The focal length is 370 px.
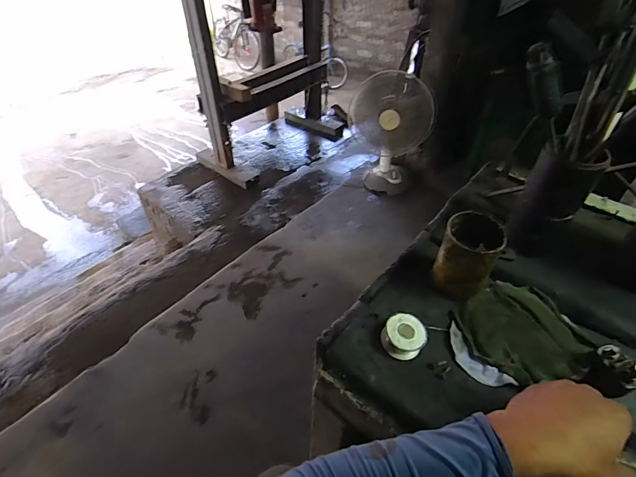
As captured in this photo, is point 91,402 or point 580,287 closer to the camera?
point 580,287

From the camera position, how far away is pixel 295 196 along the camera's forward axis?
9.157 feet

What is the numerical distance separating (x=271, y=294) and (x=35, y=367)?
111.0 cm

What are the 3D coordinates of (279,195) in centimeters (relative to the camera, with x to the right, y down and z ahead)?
(-28.1, -31.5, 272.6)

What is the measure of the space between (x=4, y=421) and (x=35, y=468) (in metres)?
0.655

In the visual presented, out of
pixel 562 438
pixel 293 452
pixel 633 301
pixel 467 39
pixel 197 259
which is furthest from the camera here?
pixel 197 259

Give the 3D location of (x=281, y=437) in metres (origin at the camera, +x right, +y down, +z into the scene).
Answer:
(-0.125, 0.686, 1.287)

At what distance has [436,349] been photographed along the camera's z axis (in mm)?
496

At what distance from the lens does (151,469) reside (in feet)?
3.857

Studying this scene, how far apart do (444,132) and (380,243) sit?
92.5 cm

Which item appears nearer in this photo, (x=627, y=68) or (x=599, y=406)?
(x=599, y=406)

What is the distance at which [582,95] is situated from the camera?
1.681 ft

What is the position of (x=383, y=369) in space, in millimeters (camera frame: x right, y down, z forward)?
(82, 167, 474)

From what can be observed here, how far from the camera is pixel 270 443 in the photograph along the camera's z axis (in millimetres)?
1277

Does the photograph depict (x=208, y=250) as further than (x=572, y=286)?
Yes

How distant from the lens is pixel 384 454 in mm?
317

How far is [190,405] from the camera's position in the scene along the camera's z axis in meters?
1.325

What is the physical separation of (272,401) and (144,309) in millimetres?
966

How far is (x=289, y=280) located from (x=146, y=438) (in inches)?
31.15

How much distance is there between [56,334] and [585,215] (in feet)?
7.095

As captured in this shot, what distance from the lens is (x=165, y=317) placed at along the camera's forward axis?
157.7 centimetres

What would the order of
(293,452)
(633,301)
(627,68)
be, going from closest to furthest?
(627,68) → (633,301) → (293,452)

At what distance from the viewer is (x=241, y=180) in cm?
277.8
